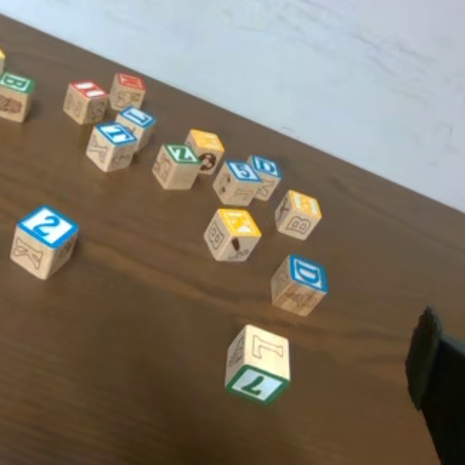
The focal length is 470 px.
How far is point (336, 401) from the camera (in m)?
0.31
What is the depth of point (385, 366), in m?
0.35
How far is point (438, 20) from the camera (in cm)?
51.0
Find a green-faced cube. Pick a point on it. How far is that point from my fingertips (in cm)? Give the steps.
Where the fingertips would meet: pixel (164, 385), depth ≈ 9.5 cm
Green-faced cube: pixel (258, 374), depth ≈ 27.1 cm
Forward = object depth - fingertip depth = 27.1 - 9.5 = 17.6 cm
Right of the fingertips ≈ 5.4 cm
Down from the fingertips ≈ 5.8 cm
Distance = √(forward² + right² + down²) = √(17.6² + 5.4² + 5.8²) = 19.3 cm
